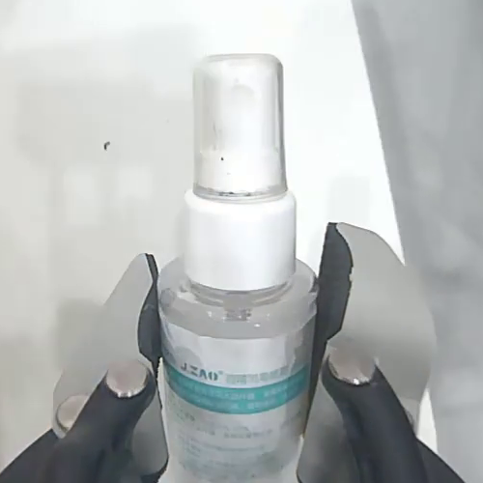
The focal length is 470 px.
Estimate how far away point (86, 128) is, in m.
0.23
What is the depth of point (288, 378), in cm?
10.5
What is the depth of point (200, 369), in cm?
10.2
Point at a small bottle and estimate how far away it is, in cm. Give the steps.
Location: (238, 299)
Opposite edges: (160, 312), (314, 312)
Apparent span = 314 - 160 = 154 px
Actual span ≈ 3.5 cm
Depth = focal length · actual span / apparent span = 470 · 3.5 / 154 = 10.7 cm
